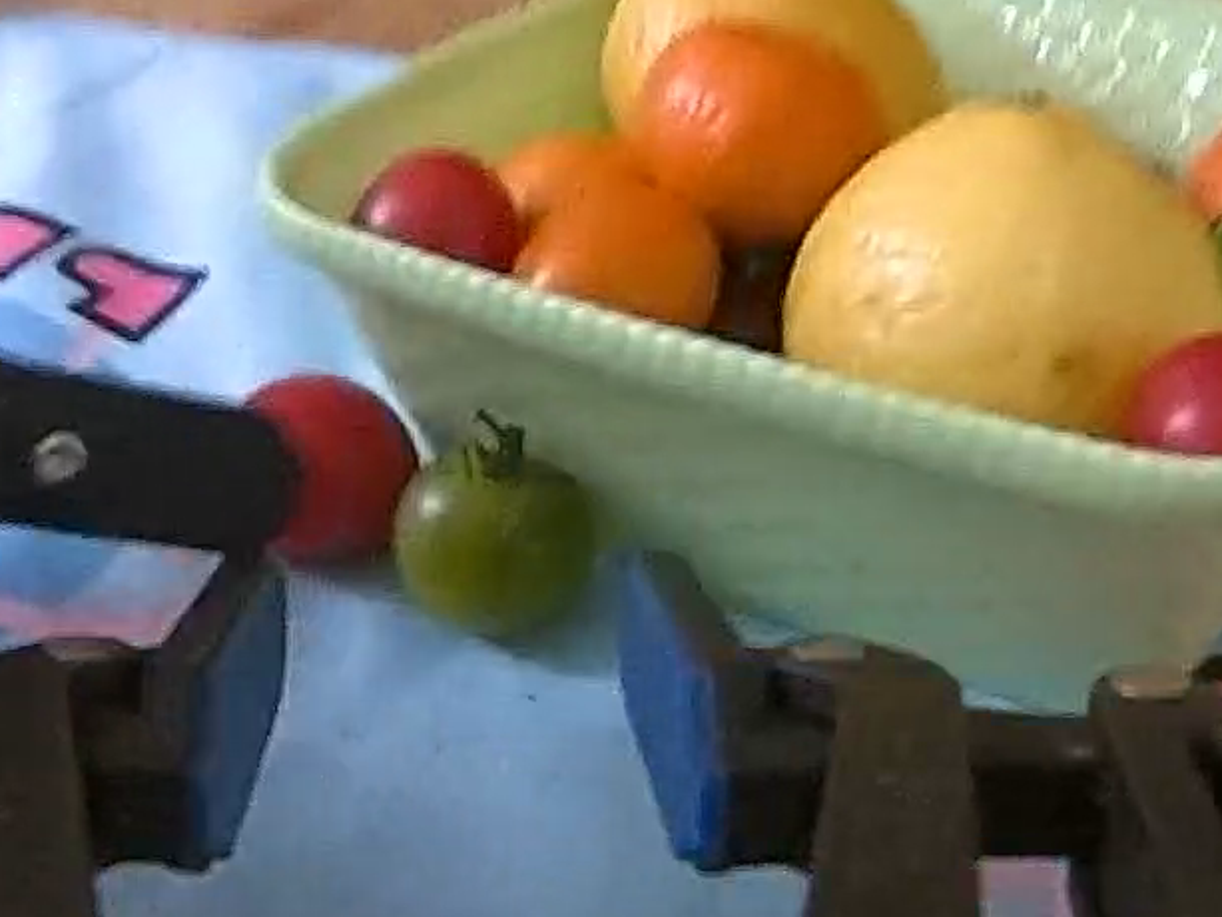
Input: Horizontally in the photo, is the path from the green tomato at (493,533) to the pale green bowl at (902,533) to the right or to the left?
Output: Right.
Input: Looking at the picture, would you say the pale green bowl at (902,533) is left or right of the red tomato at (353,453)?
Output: Right.
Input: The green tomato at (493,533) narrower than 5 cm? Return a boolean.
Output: True
